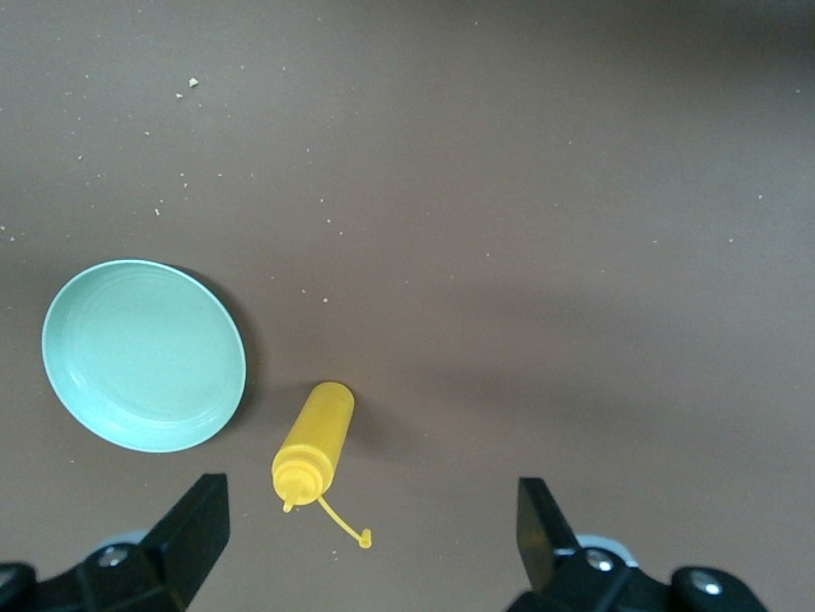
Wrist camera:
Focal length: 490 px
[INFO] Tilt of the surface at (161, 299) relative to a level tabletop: 4°
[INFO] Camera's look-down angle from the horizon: 75°
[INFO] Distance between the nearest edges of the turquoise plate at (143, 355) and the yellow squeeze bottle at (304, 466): 69 millimetres
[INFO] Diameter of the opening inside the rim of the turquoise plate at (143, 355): 188 millimetres
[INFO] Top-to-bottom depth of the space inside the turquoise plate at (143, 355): 21 millimetres
